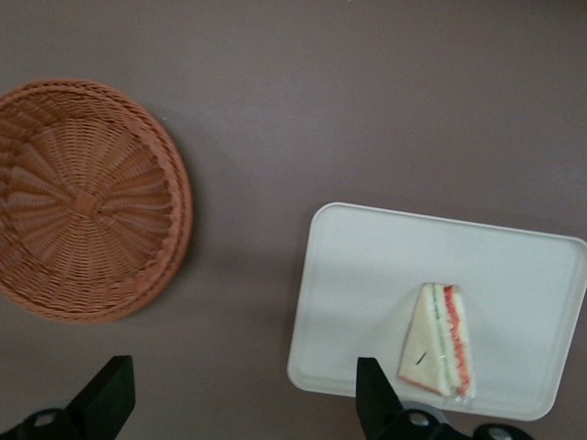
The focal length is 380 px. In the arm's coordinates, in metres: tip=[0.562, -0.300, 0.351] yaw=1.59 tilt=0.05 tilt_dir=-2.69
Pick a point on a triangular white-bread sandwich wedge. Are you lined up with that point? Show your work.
Triangular white-bread sandwich wedge: pixel (435, 364)
Spot straight below the gripper: (271, 247)
Gap right in the image: about 0.196 m
Gap up in the image: about -0.134 m
Image right, in the arm's axes = (cos(yaw), sin(yaw)) = (cos(1.59), sin(1.59)) = (-0.019, 1.000)
Image up, in the arm's axes = (-sin(yaw), cos(yaw)) = (-1.000, -0.019)
Move = gap right * image right + gap up * image up = 0.196 * (-0.019, 1.000) + (-0.134) * (-1.000, -0.019) = (0.130, 0.199) m
New position = tip + move = (0.562, -0.300) + (0.130, 0.199) = (0.692, -0.101) m
Length of the move = sqrt(0.130^2 + 0.199^2) = 0.238 m
Lined up (within 0.02 m)? 0.238 >= 0.02, so no
